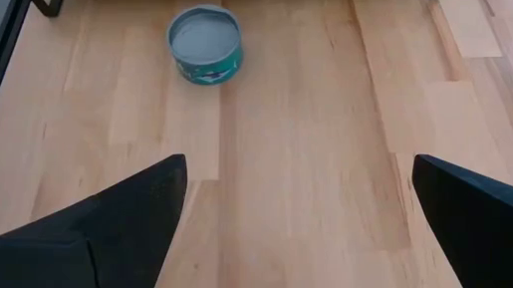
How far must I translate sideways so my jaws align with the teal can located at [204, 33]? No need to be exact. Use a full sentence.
The TCP must translate sideways to align with the teal can located at [204, 33], by 7 cm to the left.
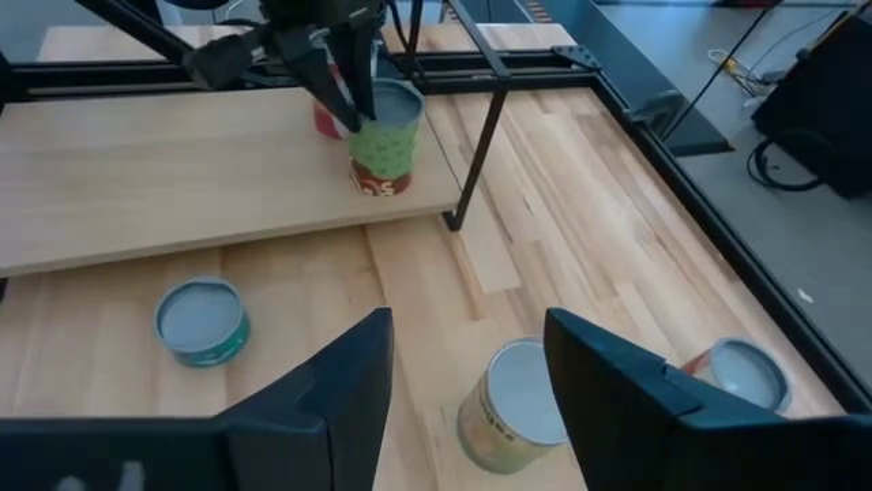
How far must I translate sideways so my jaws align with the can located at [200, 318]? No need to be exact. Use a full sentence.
The TCP must translate sideways to align with the can located at [200, 318], by 19 cm to the left.
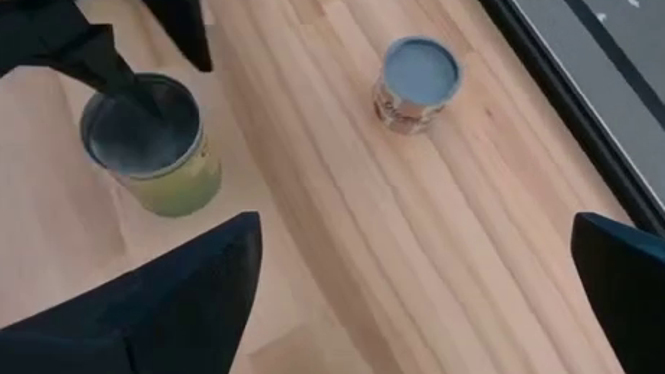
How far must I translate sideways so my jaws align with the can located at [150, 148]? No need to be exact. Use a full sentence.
The TCP must translate sideways to align with the can located at [150, 148], by 15 cm to the left.
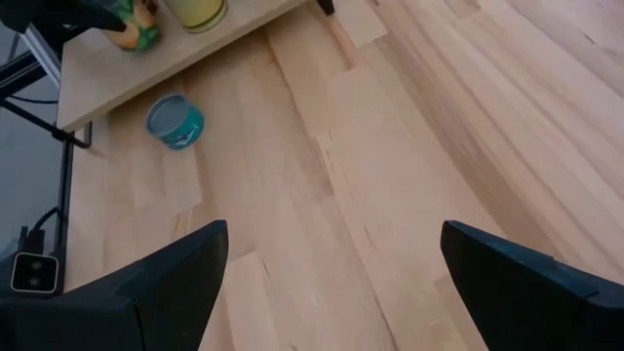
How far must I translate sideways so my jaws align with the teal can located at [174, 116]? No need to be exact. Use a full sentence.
The TCP must translate sideways to align with the teal can located at [174, 116], by 18 cm to the left.
